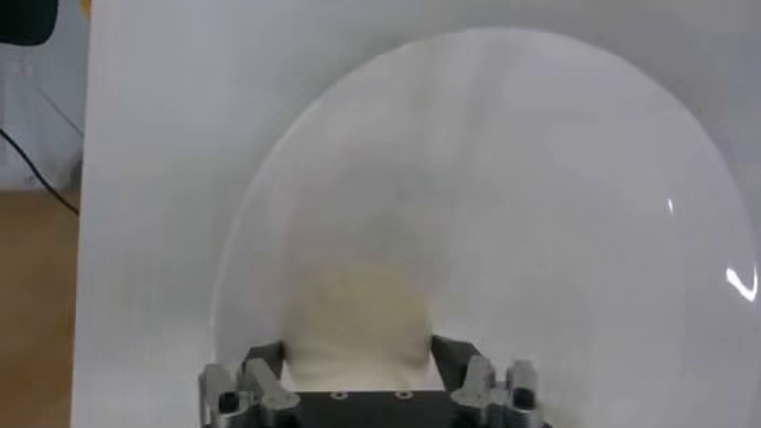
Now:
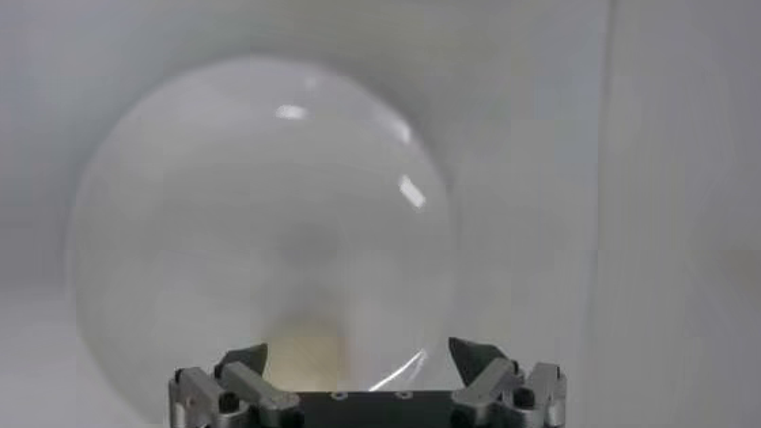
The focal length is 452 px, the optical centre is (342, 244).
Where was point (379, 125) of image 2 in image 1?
[645, 126]
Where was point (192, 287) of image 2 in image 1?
[370, 365]
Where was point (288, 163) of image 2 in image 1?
[506, 186]
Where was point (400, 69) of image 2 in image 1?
[662, 40]
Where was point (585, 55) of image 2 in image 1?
out of view
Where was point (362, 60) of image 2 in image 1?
[607, 29]
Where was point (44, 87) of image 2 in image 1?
[183, 89]
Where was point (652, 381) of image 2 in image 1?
out of view
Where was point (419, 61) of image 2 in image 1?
[691, 26]
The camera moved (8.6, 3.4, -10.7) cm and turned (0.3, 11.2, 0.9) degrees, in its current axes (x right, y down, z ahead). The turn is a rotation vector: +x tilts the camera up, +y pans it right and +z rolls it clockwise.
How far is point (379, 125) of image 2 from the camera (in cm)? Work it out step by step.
In image 1: (645, 126)
Lens distortion: small
With the camera's turn undone = (645, 126) rotated by (-0.3, -11.2, -0.9) degrees = (529, 137)
Shift in x = 529 - 379 = 150 px
Pixels from centre = 529 - 342 = 187 px
Depth = (focal length * move right - pixels from centre * move ahead) / shift = (452 * 8.6 - 187 * (-10.7)) / 150 = (3887.2 - (-2000.9)) / 150 = 5888.1 / 150 = 39.3 cm
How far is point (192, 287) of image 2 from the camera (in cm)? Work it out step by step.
In image 1: (370, 365)
Lens distortion: small
With the camera's turn undone = (370, 365) rotated by (-0.3, -11.2, -0.9) degrees = (283, 369)
Shift in x = 283 - 192 = 91 px
Pixels from centre = 283 - 342 = -59 px
Depth = (focal length * move right - pixels from centre * move ahead) / shift = (452 * 8.6 - (-59) * (-10.7)) / 91 = (3887.2 - 631.3) / 91 = 3255.9 / 91 = 35.8 cm
